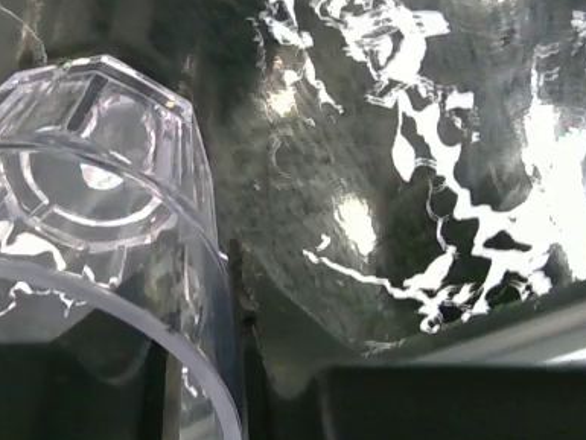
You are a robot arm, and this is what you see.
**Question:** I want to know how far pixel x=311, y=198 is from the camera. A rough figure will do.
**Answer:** Pixel x=311, y=198 sits about 19 cm away.

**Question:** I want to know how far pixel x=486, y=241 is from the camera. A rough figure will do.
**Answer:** Pixel x=486, y=241 sits about 21 cm away.

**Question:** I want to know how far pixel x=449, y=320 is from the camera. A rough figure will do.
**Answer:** Pixel x=449, y=320 sits about 24 cm away.

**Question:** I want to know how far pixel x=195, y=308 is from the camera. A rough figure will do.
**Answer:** Pixel x=195, y=308 sits about 10 cm away.

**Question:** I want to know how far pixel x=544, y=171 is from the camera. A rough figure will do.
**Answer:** Pixel x=544, y=171 sits about 19 cm away.

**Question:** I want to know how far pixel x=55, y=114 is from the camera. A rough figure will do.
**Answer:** Pixel x=55, y=114 sits about 12 cm away.

